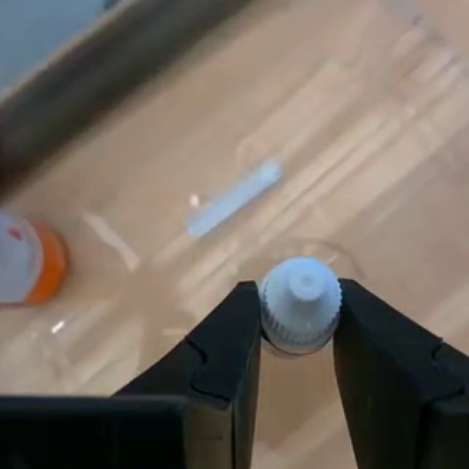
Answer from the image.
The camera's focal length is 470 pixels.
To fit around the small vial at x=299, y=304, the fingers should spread 1.5 cm.
